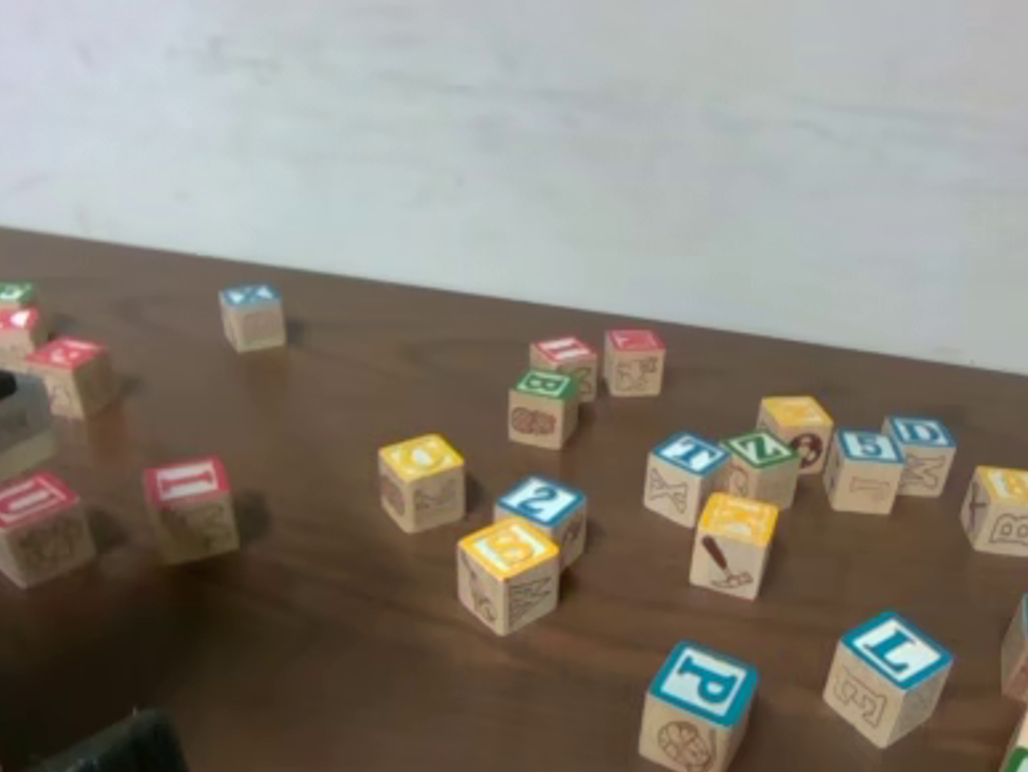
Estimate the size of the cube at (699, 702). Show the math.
Actual size ≈ 4.1 cm
Edge pixels: (673, 768), (718, 655)
Apparent size = √((718 − 673)² + (768 − 655)²) = 122 px
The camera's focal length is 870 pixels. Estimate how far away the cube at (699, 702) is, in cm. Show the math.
Depth = focal length × actual size / apparent size = 870 × 4.1 / 122 = 29.2 cm
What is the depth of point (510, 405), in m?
0.457
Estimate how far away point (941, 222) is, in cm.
55.5
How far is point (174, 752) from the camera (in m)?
0.091
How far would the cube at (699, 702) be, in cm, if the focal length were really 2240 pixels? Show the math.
Depth = focal length × actual size / apparent size = 2240 × 4.1 / 122 = 75.3 cm
